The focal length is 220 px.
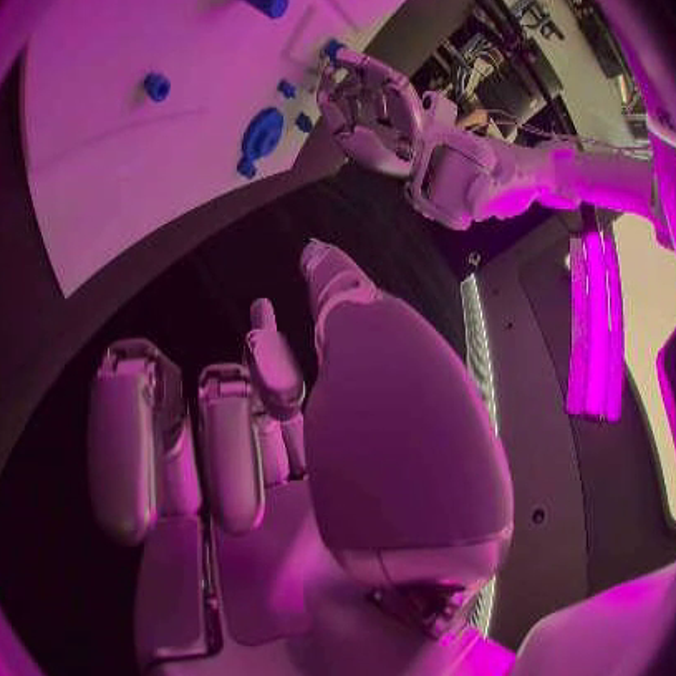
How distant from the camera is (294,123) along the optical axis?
10.50 inches

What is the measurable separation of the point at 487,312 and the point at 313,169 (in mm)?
2279

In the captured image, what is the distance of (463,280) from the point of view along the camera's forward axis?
8.367 ft

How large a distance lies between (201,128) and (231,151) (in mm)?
64

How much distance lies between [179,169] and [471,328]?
251.6 centimetres

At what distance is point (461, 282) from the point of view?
8.402ft

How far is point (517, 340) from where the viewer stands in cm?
163.2

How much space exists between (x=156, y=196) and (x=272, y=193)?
30.7 centimetres

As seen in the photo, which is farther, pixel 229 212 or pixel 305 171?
pixel 305 171

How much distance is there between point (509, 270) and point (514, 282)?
20.5 centimetres

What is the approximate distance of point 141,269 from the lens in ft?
0.66

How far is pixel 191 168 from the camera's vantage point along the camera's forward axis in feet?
0.55

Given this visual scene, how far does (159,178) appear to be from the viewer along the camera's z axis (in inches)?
5.41

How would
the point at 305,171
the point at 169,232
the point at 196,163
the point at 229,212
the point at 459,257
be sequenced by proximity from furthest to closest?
the point at 459,257 → the point at 305,171 → the point at 229,212 → the point at 169,232 → the point at 196,163

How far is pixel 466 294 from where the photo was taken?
96.02 inches

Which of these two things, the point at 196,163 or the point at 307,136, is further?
the point at 307,136

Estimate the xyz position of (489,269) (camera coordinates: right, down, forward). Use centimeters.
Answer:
(191.9, -70.3, 241.3)

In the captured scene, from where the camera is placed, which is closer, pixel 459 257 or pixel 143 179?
pixel 143 179

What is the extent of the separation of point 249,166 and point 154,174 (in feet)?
0.43

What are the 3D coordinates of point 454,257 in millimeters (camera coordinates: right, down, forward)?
(1426, -787, 2456)

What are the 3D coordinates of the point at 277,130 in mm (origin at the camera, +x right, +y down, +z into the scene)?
(-70, -205, 222)

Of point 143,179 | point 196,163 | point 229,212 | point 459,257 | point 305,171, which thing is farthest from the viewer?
point 459,257

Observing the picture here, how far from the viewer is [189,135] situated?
0.14 m
